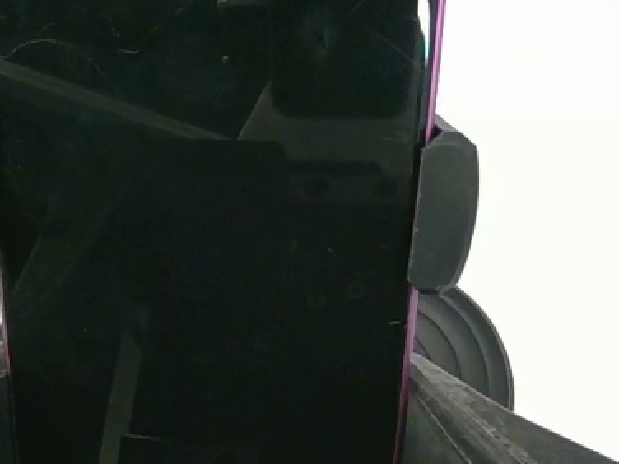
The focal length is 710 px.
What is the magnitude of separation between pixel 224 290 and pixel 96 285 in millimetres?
21

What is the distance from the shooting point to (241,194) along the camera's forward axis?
0.107 m

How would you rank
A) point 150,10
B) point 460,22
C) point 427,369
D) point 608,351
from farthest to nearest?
point 460,22
point 608,351
point 427,369
point 150,10

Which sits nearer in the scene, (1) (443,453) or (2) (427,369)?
(1) (443,453)

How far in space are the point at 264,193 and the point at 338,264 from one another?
16 millimetres

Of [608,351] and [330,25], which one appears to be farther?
[608,351]

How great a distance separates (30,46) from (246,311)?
5.1cm

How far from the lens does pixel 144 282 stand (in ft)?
0.361

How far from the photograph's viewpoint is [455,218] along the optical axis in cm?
10.9

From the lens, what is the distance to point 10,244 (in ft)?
0.355

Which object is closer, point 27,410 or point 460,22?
point 27,410

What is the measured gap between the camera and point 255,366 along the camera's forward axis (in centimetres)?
11.4

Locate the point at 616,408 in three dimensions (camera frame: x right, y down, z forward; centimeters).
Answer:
(12.0, 7.0, 29.2)

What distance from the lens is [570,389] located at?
0.298 meters

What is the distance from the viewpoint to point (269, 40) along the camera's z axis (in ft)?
0.336

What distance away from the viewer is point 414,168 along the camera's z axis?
0.351 feet

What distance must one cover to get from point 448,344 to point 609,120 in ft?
0.410

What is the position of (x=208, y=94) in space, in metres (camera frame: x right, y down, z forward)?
(-0.015, -0.020, 0.104)

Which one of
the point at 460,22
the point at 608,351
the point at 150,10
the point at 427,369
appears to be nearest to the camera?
the point at 150,10

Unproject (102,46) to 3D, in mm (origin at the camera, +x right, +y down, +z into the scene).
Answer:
(-30, -27, 102)

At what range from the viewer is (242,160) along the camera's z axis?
4.18 inches

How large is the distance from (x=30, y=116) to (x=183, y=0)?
0.028m
